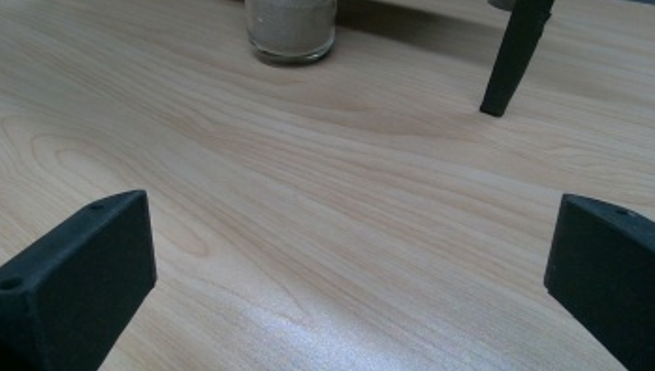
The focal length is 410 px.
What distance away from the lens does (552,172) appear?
177mm

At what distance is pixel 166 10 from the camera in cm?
29.4

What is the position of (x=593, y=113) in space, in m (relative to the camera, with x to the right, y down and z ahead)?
(0.136, -0.037, 0.213)

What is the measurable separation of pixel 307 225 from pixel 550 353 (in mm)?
83

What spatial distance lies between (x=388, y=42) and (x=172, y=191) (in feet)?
0.574

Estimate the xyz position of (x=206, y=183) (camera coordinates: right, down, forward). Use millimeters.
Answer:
(-49, -1, 162)

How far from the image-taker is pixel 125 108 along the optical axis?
19.8cm

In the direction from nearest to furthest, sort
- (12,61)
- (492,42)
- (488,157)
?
(488,157)
(12,61)
(492,42)

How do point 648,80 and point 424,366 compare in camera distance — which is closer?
point 424,366

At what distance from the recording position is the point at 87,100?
201 mm

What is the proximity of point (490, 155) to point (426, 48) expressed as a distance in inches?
4.25

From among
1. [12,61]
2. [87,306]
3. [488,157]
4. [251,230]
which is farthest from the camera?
[12,61]

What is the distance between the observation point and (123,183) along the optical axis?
0.160 metres

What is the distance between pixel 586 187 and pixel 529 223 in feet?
0.123

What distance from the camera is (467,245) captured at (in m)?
0.146

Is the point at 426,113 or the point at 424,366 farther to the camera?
the point at 426,113

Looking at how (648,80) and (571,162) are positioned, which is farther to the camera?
(648,80)

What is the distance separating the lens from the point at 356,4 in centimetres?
31.2

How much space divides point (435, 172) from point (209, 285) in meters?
0.101

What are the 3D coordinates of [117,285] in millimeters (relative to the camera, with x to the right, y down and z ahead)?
(-39, 18, 74)

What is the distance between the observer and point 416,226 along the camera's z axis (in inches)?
5.95

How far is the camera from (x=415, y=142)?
188 mm

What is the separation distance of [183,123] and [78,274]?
0.453 feet
